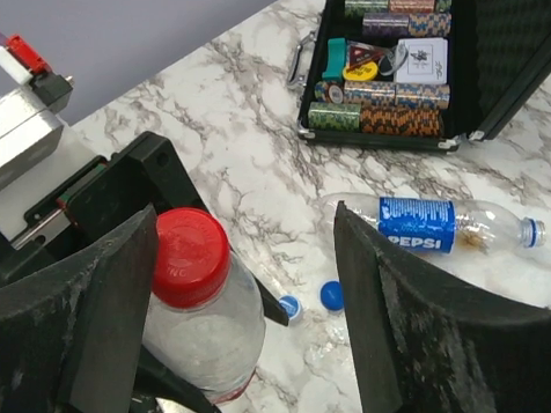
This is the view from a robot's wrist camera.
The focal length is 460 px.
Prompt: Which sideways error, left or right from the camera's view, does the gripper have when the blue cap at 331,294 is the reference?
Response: left

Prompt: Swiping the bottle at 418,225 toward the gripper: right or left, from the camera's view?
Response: left

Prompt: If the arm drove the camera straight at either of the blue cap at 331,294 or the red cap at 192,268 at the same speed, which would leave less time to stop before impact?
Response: the red cap

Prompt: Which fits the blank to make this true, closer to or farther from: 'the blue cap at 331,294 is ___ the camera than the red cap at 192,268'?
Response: farther from

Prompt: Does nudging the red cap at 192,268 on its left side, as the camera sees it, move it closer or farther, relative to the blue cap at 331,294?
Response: closer

